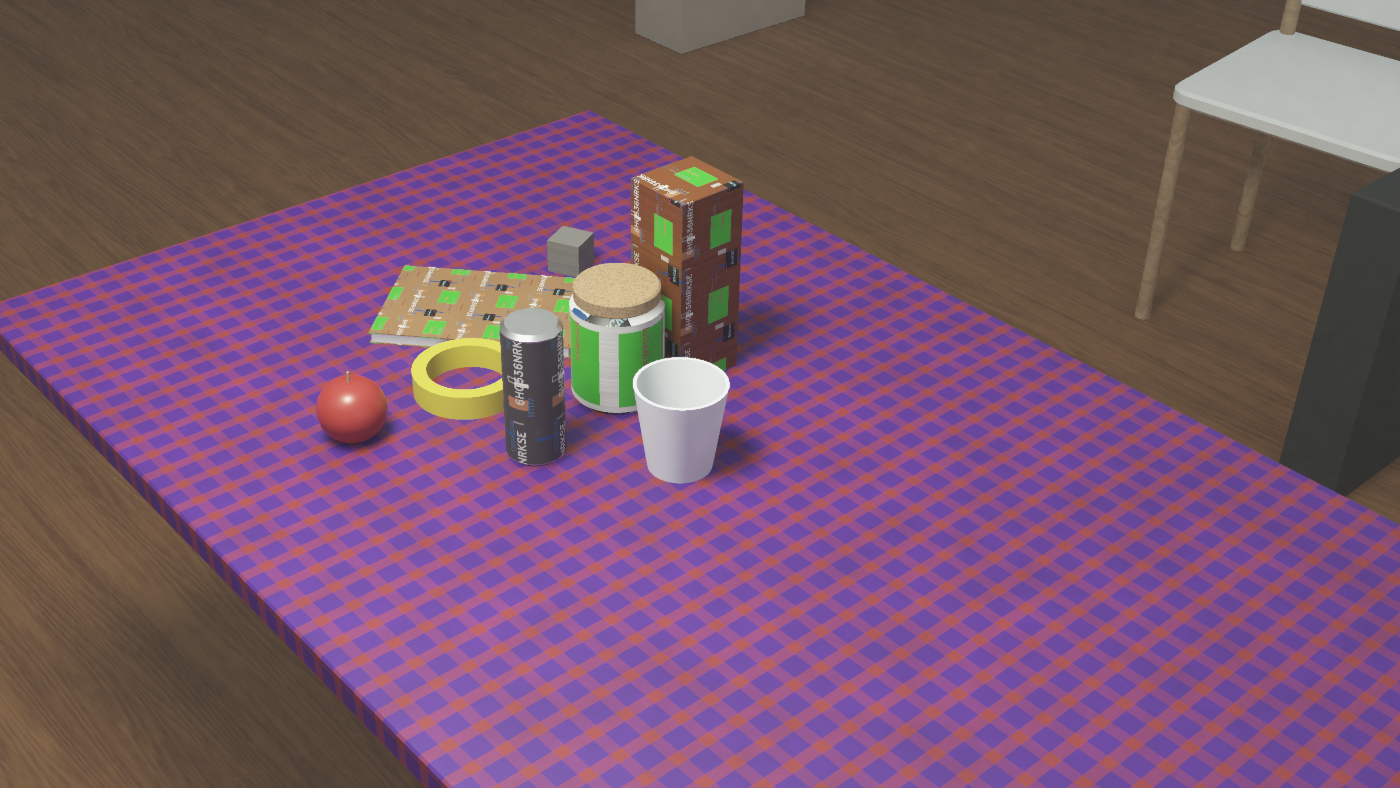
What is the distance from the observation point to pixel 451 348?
1.53m

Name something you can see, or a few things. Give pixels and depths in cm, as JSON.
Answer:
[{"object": "jar", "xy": [614, 333], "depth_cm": 143.2}]

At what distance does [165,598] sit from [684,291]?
1.23 meters

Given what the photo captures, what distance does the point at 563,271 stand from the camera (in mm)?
1699

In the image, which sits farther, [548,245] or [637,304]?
[548,245]

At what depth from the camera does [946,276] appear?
10.458 feet

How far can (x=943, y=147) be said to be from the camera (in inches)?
145.09

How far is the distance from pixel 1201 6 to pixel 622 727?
385.6 cm

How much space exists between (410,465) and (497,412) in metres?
0.11

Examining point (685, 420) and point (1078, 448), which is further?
point (1078, 448)

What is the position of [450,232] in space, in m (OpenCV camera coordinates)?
(-0.273, -0.176, 1.774)

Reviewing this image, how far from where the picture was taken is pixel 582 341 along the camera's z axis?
57.11 inches

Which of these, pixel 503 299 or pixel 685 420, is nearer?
pixel 685 420

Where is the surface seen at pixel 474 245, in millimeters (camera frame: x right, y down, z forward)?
(-243, -160, 1750)

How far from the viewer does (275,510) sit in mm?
1358

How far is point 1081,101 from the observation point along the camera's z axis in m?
3.92

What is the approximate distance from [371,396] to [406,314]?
0.20 m

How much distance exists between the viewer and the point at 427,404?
148.0 centimetres
